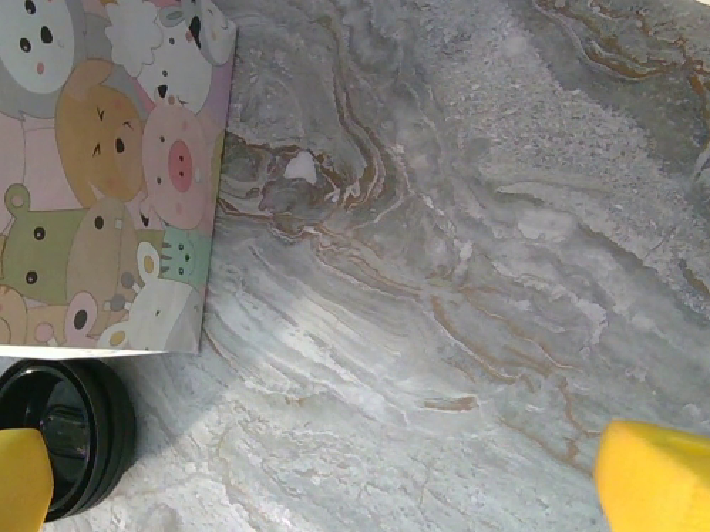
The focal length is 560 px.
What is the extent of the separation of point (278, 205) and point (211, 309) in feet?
0.24

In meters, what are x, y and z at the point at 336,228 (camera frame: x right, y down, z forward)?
(-0.010, -0.020, 0.298)

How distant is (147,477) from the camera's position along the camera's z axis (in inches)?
12.53

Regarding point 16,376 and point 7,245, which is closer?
point 7,245

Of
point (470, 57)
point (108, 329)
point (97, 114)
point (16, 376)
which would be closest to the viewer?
point (97, 114)

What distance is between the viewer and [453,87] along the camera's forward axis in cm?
28.6

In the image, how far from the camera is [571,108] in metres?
0.26

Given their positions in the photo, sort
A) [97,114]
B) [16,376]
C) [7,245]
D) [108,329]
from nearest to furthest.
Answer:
1. [7,245]
2. [97,114]
3. [108,329]
4. [16,376]

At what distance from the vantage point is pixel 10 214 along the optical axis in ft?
0.67

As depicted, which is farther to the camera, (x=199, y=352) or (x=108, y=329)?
(x=199, y=352)

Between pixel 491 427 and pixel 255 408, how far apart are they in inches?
4.83

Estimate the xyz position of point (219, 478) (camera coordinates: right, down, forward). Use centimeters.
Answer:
(-7.3, 11.5, 30.0)

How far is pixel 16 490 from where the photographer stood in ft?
0.27

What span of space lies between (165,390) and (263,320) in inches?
3.03

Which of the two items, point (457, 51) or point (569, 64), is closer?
point (569, 64)

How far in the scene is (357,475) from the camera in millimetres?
272

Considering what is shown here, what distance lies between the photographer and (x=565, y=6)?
10.65 inches

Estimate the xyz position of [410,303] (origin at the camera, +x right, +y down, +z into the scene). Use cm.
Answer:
(2.7, 1.8, 27.6)

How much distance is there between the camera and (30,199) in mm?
212

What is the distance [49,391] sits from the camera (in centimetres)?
32.3

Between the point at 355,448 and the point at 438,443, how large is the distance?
42mm

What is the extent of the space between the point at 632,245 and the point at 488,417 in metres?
0.10

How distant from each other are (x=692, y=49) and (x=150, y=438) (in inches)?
13.40
